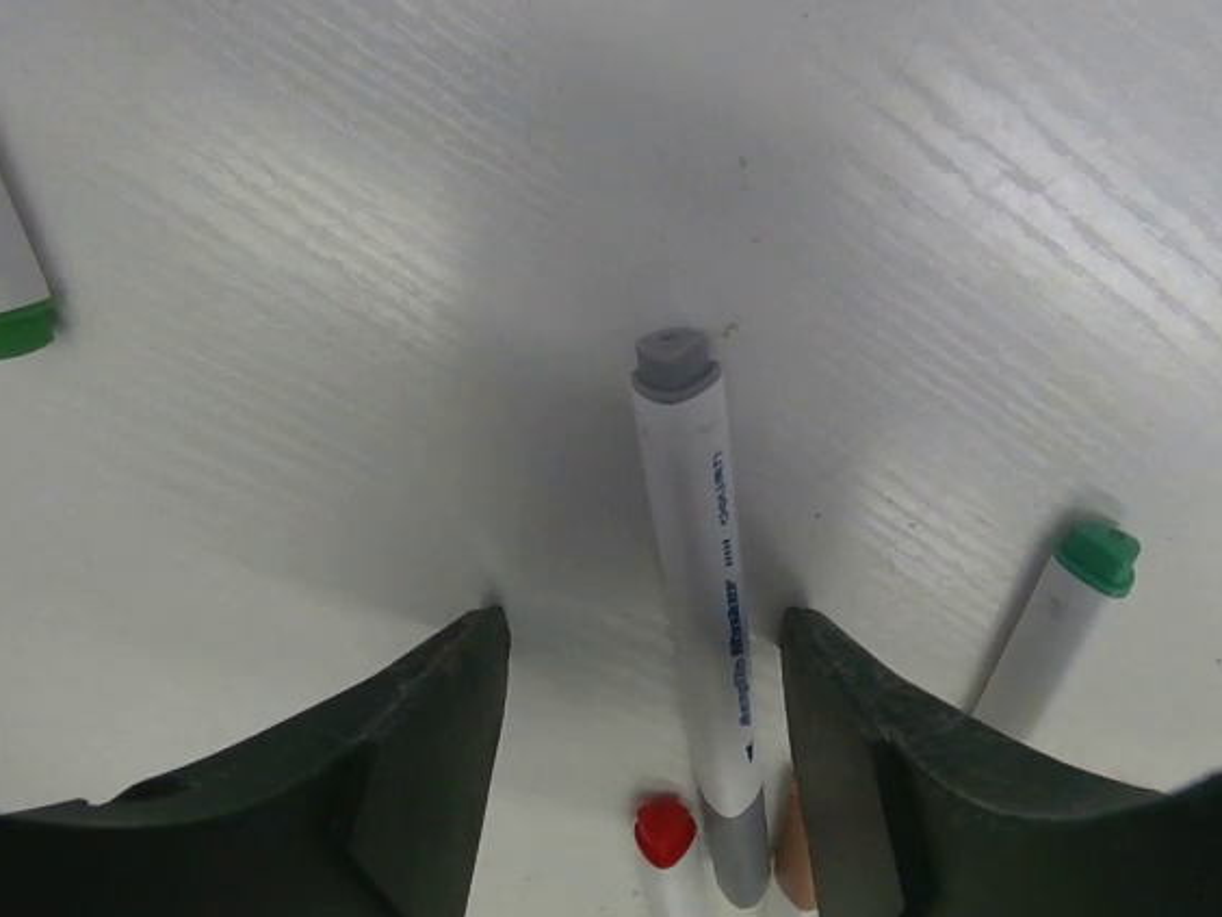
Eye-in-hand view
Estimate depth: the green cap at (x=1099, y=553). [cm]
13.2 cm

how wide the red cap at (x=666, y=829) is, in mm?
12 mm

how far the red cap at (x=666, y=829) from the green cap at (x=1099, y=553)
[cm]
9.6 cm

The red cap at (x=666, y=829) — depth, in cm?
17.0 cm

